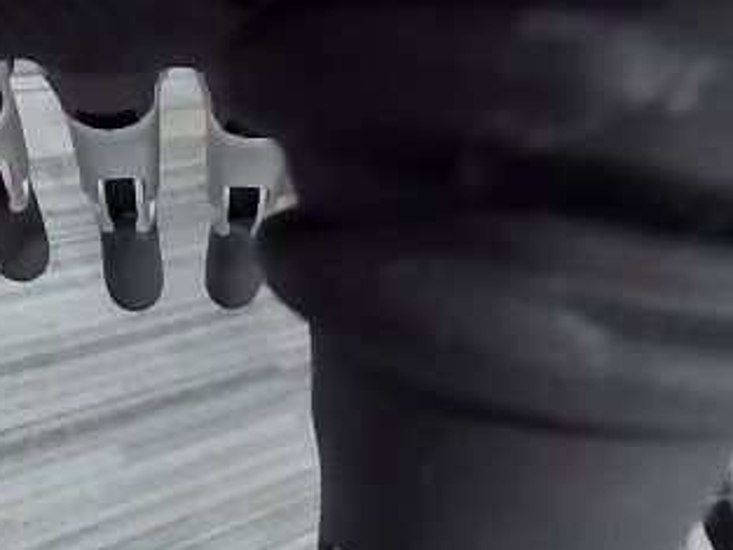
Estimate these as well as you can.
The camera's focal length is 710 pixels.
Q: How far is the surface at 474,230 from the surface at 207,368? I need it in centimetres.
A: 66 cm
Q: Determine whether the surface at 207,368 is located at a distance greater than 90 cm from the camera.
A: no
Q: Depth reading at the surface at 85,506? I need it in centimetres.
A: 57 cm
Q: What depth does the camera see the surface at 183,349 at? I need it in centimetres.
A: 68 cm
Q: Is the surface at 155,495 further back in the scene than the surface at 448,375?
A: yes
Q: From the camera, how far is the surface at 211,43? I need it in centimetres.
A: 6 cm
